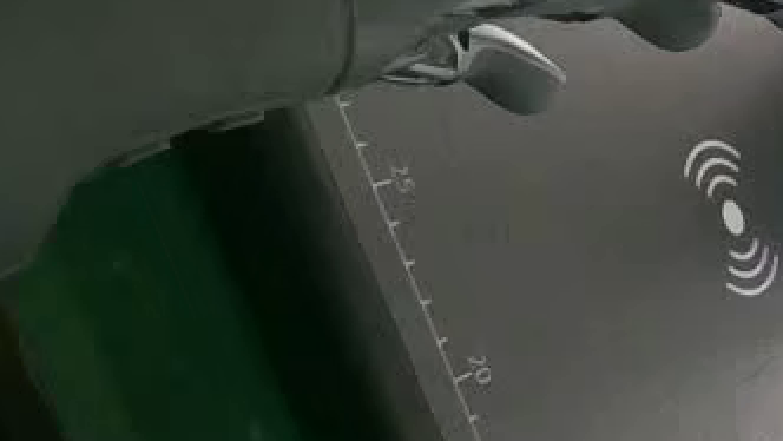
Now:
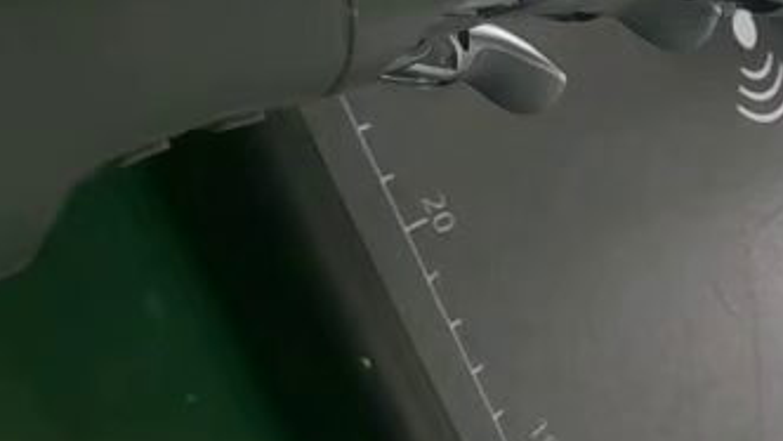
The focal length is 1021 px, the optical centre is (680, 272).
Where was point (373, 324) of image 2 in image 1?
out of view
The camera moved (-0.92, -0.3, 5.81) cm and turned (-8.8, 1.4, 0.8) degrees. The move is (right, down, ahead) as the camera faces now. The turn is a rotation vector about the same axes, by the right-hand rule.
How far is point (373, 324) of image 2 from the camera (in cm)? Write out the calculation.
Match in image 1: out of view, so can't triangulate
Depth by eye ~ 19.8 cm
